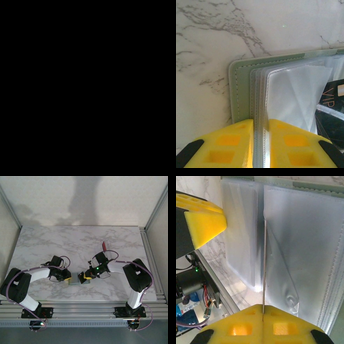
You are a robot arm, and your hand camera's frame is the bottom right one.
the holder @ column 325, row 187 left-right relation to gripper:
right
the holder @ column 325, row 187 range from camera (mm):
77
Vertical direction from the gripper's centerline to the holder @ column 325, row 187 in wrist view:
up
